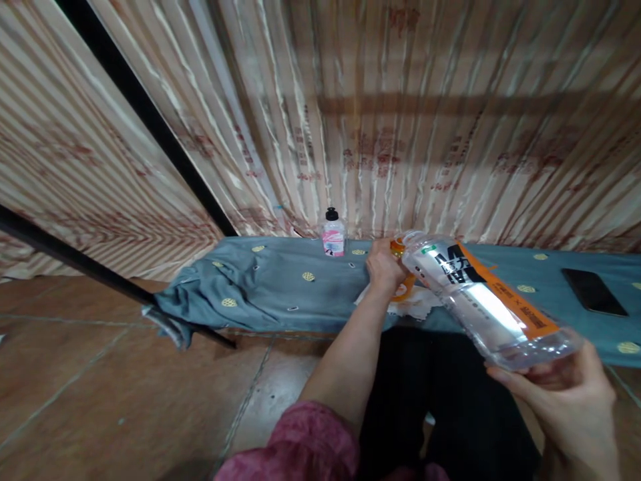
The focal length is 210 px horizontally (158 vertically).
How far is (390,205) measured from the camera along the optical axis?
96.7cm

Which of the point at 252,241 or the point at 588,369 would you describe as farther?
the point at 252,241

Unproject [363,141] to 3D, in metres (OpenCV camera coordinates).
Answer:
(0.167, -0.491, 0.806)

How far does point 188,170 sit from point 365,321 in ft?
2.150

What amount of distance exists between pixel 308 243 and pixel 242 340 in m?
0.627

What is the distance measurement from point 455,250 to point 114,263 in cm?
208.6

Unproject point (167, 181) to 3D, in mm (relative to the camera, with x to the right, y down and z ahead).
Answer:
(-793, -412, 1302)

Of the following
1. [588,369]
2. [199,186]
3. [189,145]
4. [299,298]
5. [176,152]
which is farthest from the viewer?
[189,145]

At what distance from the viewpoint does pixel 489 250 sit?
2.011ft

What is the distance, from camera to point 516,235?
91.4cm

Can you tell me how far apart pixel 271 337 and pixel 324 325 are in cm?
54.8

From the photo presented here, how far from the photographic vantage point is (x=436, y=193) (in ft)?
2.831

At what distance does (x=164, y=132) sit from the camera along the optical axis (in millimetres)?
564

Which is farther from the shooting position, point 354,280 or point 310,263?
point 310,263

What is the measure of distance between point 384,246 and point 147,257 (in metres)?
1.856

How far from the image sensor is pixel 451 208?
0.906m

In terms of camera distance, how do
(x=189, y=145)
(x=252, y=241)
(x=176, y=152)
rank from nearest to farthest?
(x=176, y=152) < (x=252, y=241) < (x=189, y=145)

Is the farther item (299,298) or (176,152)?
(176,152)

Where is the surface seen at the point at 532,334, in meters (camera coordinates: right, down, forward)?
(0.179, 0.105, 0.151)

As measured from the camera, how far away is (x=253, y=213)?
1.419 meters

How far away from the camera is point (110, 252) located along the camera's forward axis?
1.868m

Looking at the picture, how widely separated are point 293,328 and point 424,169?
0.859 m

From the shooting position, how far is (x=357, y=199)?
39.48 inches
